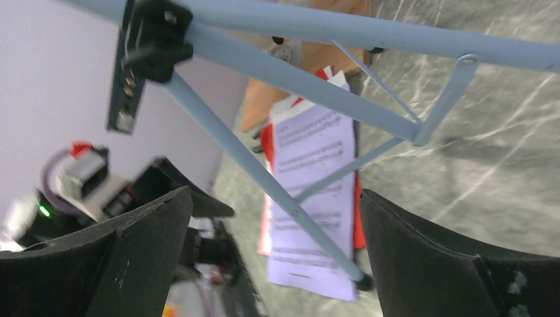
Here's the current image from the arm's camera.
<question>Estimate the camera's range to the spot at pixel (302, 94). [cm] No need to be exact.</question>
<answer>21 cm</answer>
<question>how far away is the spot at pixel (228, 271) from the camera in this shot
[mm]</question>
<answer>651 mm</answer>
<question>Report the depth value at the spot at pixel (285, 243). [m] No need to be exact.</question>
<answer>0.48 m</answer>
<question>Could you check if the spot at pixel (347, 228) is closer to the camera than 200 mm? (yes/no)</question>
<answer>No</answer>
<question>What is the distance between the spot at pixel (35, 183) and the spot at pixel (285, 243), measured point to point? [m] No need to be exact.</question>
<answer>0.69 m</answer>
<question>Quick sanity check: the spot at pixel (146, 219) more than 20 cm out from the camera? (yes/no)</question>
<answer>No</answer>
